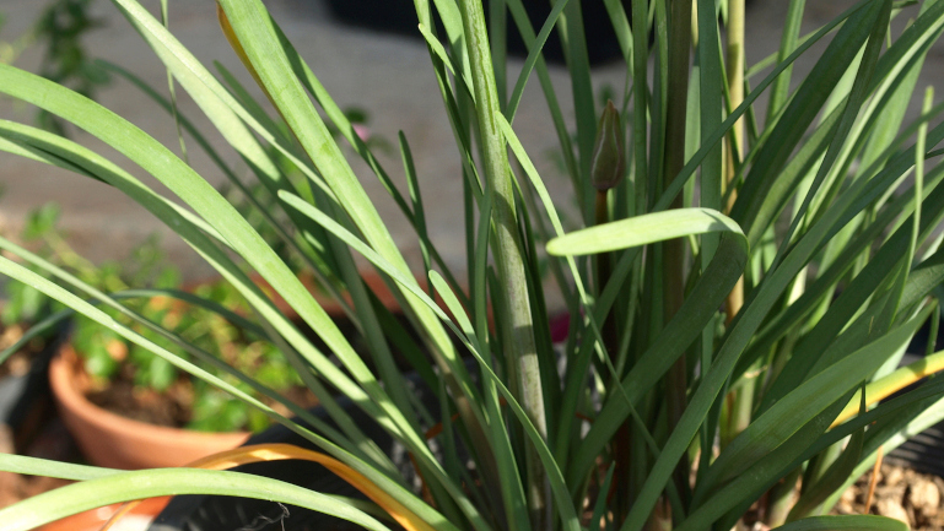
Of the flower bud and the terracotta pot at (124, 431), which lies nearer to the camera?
The flower bud
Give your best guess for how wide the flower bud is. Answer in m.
0.008 m
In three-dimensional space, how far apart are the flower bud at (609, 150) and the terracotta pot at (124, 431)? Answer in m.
0.405 m
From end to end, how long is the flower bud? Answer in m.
0.024 m
